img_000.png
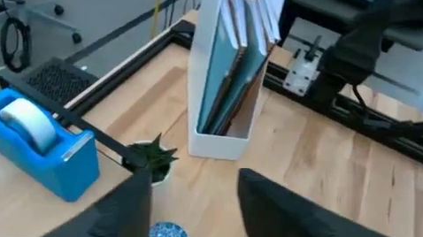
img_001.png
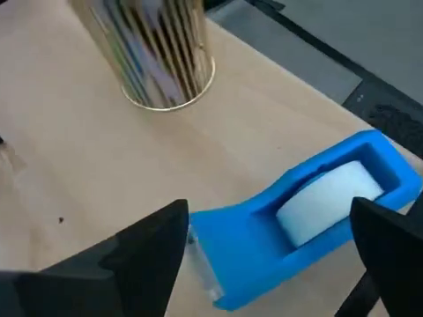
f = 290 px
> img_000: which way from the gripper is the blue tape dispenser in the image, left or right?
Left.
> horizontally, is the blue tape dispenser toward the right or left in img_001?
Right.
